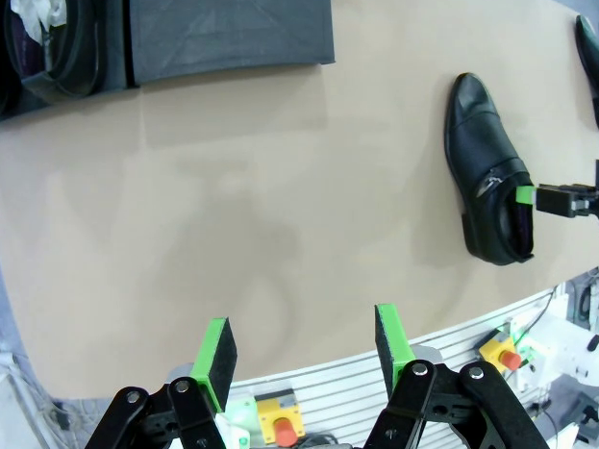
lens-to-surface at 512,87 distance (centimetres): 47.9
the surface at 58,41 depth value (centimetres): 23.7
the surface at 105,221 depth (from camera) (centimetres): 37.4
